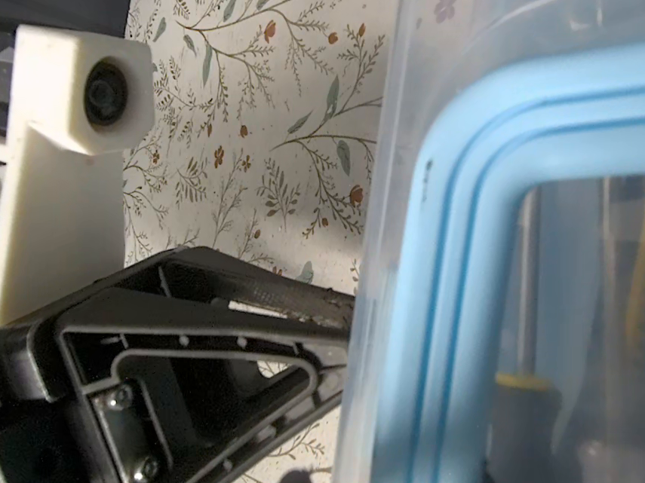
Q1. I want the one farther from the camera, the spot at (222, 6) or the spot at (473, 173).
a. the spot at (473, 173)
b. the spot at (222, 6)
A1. b.

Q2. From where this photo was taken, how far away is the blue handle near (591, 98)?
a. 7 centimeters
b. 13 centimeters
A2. a.

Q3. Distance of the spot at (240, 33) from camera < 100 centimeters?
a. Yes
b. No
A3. a.

